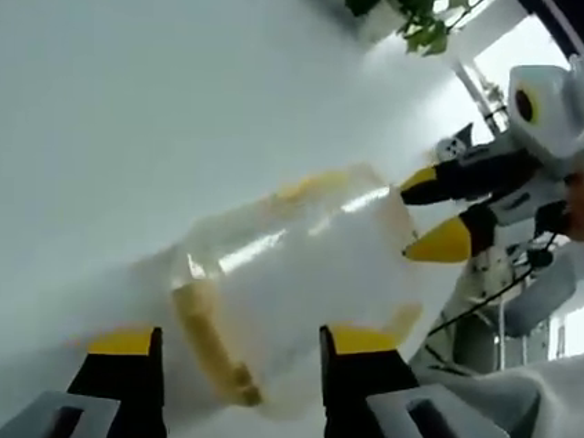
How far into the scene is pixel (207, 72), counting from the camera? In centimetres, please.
25.1 centimetres
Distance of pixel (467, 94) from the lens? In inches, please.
53.2 inches
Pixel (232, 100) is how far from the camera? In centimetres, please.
25.7 centimetres
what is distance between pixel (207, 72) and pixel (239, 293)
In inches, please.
8.2 inches
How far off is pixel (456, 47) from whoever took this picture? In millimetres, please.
3828 millimetres
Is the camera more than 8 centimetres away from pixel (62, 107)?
yes
